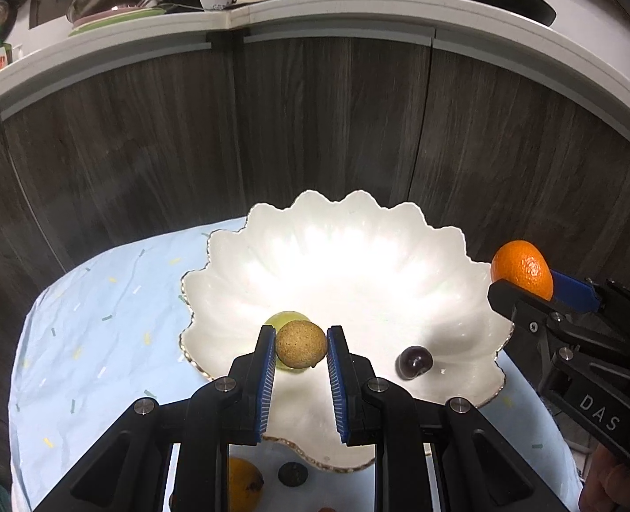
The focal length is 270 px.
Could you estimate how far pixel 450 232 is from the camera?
0.271 m

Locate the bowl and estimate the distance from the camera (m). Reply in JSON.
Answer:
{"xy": [349, 247], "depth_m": 0.317}

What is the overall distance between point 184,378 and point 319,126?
1.354 feet

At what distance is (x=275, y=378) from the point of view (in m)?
0.208

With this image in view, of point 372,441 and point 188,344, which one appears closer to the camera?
point 372,441

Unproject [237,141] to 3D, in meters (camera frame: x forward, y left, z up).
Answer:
(0.550, 0.170, 0.257)

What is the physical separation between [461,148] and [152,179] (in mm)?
506

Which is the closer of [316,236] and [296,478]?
[296,478]

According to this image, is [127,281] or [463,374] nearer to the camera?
[463,374]

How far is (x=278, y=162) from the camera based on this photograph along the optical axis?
1.714 ft

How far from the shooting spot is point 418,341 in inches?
9.42

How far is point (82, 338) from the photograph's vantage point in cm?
21.3

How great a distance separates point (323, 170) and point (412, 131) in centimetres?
18.3

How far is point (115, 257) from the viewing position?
1.024 ft

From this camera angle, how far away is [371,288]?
0.954ft

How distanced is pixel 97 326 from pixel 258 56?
0.500 metres

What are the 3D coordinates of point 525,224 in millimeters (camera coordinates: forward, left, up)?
(302, -304, 48)

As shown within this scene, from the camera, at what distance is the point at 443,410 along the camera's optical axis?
0.212 feet
